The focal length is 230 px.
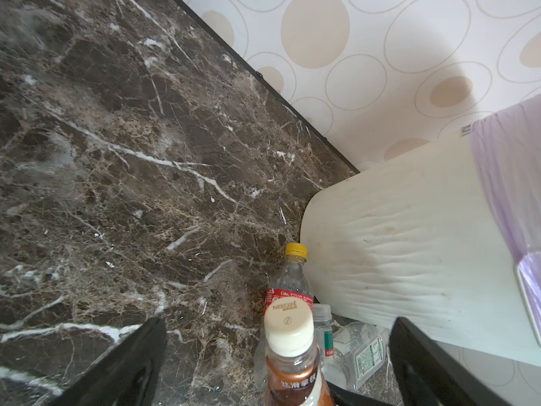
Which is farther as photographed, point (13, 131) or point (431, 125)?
point (431, 125)

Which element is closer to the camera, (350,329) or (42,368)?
(42,368)

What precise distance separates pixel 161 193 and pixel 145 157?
1.58 inches

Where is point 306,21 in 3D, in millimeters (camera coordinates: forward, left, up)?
(338, -55, 254)

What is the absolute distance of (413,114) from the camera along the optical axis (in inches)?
16.82

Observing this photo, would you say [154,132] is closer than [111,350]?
No

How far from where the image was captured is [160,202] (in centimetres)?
25.1

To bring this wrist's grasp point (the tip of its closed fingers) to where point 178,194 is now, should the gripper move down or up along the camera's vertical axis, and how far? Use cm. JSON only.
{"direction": "up", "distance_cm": 6.0}

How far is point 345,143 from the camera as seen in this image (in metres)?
0.524

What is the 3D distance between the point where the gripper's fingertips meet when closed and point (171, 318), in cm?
18.4

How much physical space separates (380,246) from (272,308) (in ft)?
0.542

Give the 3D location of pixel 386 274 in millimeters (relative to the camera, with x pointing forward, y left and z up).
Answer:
(253, -131, -76)

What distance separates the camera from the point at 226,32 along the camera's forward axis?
0.373 m

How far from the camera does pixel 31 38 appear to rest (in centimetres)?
21.2

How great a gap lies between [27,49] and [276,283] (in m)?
0.326

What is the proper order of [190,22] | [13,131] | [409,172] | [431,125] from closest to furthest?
[13,131]
[409,172]
[190,22]
[431,125]

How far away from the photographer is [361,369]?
31.0 cm

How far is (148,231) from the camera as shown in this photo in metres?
0.238

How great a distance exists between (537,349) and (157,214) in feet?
1.182

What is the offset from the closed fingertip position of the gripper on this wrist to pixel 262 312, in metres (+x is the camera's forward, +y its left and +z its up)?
(0.208, 0.012, -0.085)

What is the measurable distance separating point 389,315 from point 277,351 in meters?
0.199

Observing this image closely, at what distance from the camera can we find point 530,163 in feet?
0.554

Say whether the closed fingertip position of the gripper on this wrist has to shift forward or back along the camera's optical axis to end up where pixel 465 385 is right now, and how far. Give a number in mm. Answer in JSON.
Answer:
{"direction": "back", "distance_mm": 34}

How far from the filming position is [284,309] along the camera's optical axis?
0.485ft

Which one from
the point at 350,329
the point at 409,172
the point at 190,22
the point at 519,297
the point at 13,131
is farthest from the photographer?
the point at 350,329

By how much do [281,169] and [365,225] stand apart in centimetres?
16.2

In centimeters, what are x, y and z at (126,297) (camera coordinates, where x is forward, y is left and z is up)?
(21.6, 13.4, -8.2)
